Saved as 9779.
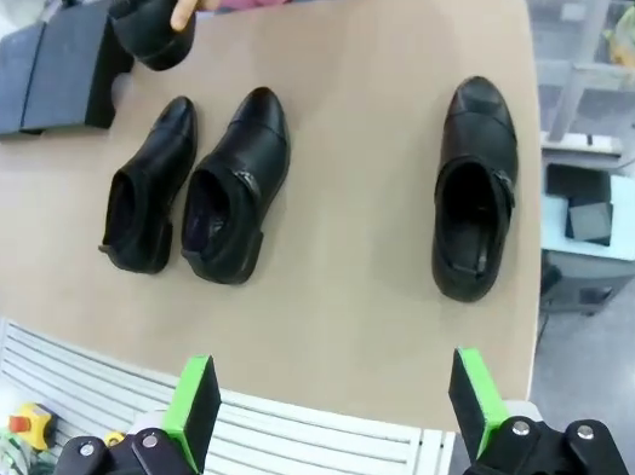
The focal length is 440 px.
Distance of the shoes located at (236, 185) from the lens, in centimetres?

49.3 cm.

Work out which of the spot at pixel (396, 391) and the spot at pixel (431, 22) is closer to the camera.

Looks like the spot at pixel (396, 391).

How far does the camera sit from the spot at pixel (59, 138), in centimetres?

Somewhere near 75.8 cm.

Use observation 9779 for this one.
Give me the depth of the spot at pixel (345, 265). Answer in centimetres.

It's roughly 51.7 cm from the lens.

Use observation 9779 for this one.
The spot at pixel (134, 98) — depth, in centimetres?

I'd estimate 70.9 cm.

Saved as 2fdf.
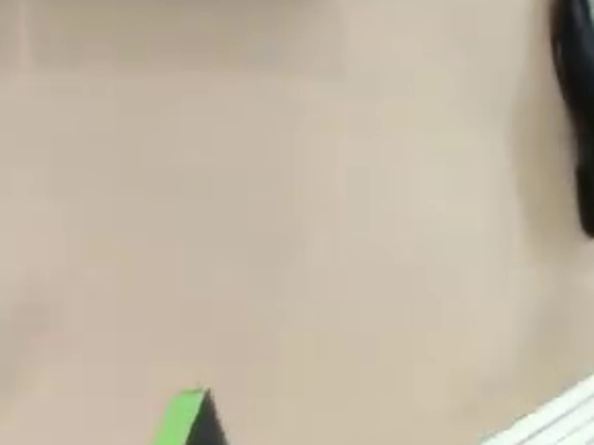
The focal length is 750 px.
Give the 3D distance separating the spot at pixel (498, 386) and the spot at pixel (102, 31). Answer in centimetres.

roughly 40.8 cm

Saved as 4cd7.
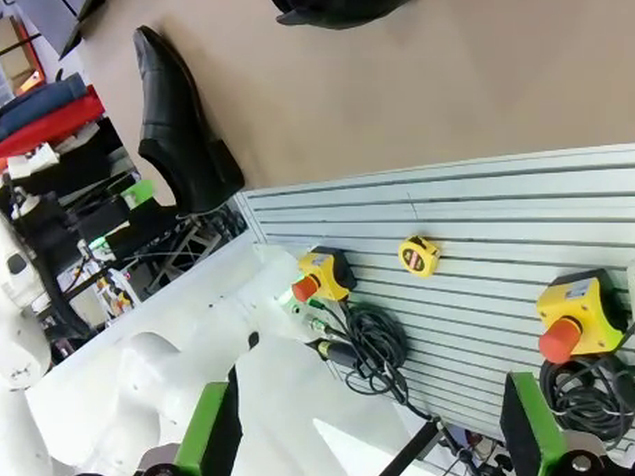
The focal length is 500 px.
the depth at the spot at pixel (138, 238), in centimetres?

Its depth is about 296.5 cm.

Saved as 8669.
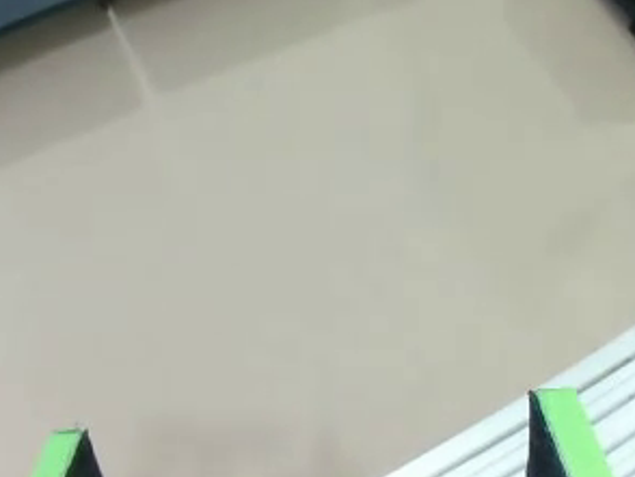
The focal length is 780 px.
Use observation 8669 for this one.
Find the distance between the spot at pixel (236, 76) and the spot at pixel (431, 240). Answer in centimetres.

My estimate is 17.7 cm.

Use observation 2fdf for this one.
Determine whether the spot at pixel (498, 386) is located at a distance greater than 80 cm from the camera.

nope

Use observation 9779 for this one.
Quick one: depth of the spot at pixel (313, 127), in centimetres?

That's 57.9 cm.

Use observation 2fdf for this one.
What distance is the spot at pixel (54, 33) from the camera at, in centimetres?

37.0 cm or so.

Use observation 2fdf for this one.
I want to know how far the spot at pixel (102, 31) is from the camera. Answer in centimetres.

38.7 cm from the camera.

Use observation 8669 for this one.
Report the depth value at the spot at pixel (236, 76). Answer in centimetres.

Estimated at 54.2 cm.

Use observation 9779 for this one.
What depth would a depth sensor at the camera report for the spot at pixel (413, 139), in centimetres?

53.1 cm.

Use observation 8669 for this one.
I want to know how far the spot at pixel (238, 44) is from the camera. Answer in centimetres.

Roughly 54.8 cm.

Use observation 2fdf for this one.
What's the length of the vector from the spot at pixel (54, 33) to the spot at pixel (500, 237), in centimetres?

I get 38.8 cm.

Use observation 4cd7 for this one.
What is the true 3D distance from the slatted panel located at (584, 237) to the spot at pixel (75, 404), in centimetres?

Around 157.8 cm.

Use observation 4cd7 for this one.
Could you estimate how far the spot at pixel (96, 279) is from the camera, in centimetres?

Depth: 299.7 cm.

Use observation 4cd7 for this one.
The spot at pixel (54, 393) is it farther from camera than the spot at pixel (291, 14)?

yep

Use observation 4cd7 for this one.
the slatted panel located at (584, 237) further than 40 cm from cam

yep

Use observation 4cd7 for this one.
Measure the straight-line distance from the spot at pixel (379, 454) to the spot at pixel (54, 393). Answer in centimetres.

I'd say 111.2 cm.

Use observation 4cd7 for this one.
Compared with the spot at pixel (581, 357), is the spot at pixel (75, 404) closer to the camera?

nope

